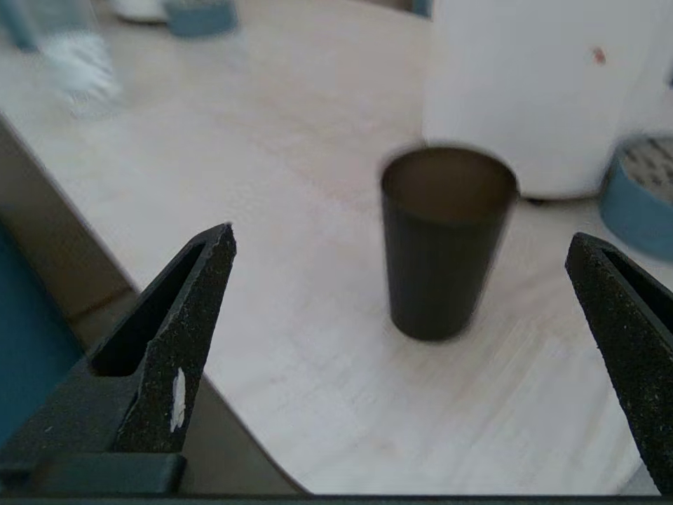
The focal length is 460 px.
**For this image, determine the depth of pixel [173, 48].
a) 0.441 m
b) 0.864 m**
b

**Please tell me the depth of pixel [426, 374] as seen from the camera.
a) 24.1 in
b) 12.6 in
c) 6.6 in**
b

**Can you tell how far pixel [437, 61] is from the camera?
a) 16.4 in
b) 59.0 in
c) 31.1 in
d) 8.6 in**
a

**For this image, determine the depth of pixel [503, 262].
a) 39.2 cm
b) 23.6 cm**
a

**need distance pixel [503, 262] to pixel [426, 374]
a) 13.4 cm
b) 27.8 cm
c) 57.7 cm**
a

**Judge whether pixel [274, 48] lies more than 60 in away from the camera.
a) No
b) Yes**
a

